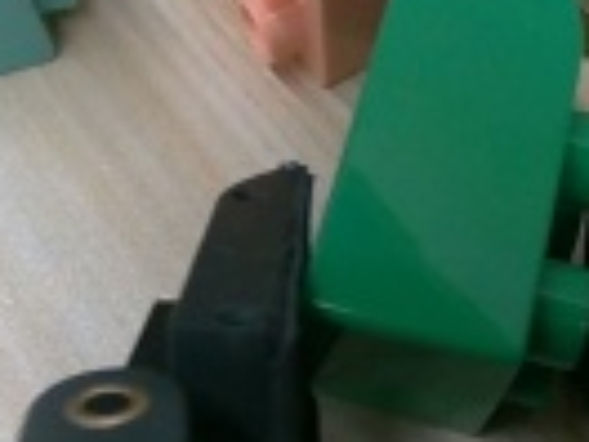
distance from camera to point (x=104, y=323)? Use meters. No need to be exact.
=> 0.12 meters
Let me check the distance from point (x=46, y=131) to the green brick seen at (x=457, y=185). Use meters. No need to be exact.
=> 0.07 meters
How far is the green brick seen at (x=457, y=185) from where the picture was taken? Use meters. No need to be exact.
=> 0.08 meters
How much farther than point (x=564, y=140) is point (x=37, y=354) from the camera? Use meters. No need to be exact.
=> 0.04 meters
